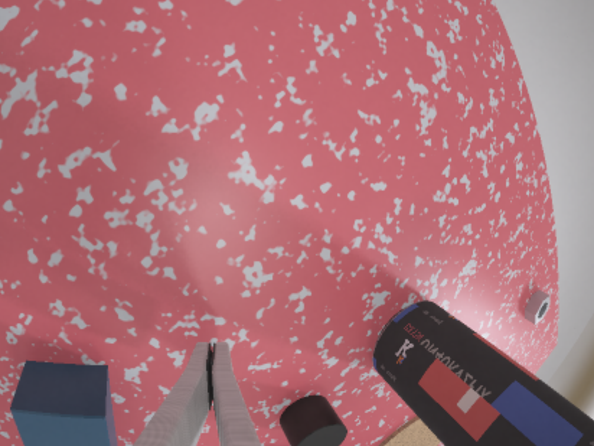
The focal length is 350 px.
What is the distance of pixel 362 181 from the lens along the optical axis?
15.4 cm

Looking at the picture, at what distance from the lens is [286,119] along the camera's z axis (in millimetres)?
131

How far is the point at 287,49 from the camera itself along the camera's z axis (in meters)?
0.12

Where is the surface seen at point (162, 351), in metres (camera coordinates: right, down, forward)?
(-0.057, 0.057, 0.139)

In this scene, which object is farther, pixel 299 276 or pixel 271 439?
pixel 271 439

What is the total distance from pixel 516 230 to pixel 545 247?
0.07 m

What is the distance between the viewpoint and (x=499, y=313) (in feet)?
0.82

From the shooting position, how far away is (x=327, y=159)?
14.4 centimetres

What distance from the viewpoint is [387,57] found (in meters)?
0.14

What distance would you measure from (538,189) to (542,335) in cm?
20.8

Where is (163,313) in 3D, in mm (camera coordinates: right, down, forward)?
(-54, 38, 134)

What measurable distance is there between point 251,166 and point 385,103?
67 mm

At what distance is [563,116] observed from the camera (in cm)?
179.3

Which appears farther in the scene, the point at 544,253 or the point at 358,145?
the point at 544,253

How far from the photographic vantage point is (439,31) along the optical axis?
0.489 feet

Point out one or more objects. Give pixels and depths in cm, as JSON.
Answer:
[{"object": "cylinder", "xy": [312, 427], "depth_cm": 16.3}, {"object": "box", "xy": [67, 419], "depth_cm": 9.6}, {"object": "nut", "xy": [535, 305], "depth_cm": 26.5}, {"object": "can", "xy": [483, 399], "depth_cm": 12.4}]

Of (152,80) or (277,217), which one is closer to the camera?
(152,80)

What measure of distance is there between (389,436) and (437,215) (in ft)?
0.60
